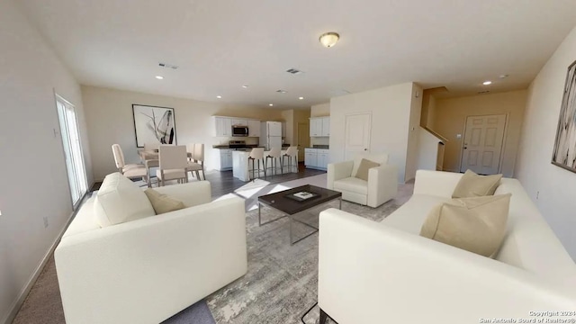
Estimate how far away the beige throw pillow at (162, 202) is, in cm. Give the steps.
Edge pixels: (144, 190), (184, 208)
True size ≈ 31.1 cm
Size in pixels = sqrt((184 - 144)^2 + (208 - 190)^2) = 44 px
Focal length ≈ 200 px
Depth = focal length * true size / size in pixels = 200 * 31.1 / 44 = 141.4 cm
